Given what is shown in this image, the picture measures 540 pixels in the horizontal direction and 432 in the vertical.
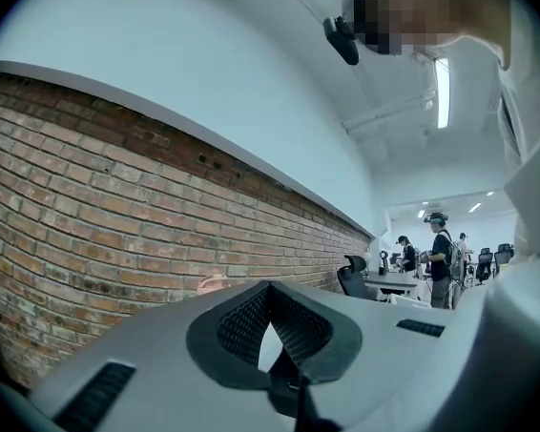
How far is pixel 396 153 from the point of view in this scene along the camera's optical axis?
8.291ft

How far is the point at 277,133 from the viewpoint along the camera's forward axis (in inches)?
29.95

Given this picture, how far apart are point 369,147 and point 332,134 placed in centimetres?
185.5

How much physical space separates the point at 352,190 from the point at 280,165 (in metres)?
1.33

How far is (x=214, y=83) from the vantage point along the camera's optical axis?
1.644ft

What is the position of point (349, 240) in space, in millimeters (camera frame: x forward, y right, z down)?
(1774, 1069, 342)

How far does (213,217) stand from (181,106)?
1.570ft

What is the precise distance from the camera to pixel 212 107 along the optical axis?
499 millimetres

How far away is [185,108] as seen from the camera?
0.42 m

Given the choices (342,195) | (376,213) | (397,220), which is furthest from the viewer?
(397,220)

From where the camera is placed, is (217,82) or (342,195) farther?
(342,195)

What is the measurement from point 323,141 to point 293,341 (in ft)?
4.78

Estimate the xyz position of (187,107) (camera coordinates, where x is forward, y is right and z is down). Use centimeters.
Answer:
(42.9, -32.3, -41.6)

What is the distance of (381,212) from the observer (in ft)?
8.76

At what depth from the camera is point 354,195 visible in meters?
1.67

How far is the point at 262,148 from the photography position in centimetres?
67.7

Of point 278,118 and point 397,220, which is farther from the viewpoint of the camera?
point 397,220
